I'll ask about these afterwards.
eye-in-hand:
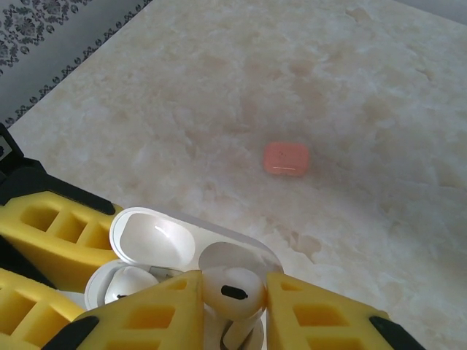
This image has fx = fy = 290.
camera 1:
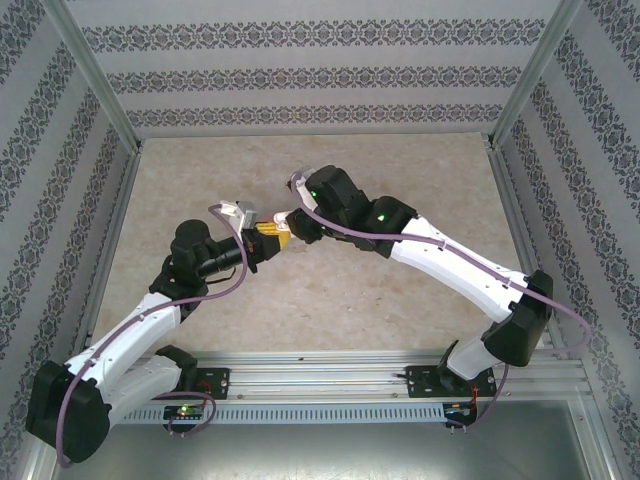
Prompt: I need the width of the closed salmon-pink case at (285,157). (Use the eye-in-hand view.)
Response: Approx. 2.3 in

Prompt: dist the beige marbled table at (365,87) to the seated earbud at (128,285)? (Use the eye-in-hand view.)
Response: Approx. 17.2 in

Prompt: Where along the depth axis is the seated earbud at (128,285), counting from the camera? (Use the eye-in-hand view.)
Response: Approx. 3.5 in

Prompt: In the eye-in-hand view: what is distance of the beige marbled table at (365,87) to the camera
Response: Approx. 16.6 in

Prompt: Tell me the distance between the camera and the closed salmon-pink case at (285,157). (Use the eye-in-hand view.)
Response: Approx. 14.9 in

